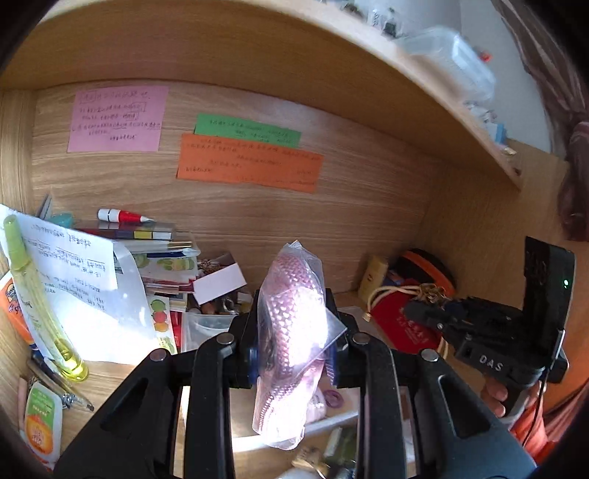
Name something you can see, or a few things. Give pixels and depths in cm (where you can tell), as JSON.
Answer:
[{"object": "red pouch", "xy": [397, 324], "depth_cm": 18.9}, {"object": "clear plastic bag", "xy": [291, 295]}, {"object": "yellow bottle", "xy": [40, 306]}]

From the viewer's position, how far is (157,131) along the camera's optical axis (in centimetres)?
22.5

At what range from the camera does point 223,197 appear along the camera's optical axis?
12.02 inches

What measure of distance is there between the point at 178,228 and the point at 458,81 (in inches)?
13.92

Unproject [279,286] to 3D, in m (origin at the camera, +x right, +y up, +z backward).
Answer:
(-0.006, -0.020, -0.091)

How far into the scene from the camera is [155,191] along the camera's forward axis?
260 mm

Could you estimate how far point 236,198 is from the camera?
313mm

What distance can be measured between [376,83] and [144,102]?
263mm

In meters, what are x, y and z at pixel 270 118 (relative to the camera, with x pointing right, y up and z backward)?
(-0.034, 0.163, -0.276)

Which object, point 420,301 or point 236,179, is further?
point 236,179

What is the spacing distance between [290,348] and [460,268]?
1.586 feet

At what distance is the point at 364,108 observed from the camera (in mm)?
216

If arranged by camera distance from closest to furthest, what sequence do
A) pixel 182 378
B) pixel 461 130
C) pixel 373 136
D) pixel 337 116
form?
pixel 182 378, pixel 461 130, pixel 337 116, pixel 373 136

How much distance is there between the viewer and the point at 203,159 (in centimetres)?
26.9

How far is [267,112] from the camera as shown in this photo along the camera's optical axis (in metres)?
0.27

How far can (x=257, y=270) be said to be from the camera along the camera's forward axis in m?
0.38

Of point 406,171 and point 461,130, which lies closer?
point 461,130

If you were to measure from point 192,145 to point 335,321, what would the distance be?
0.888 feet
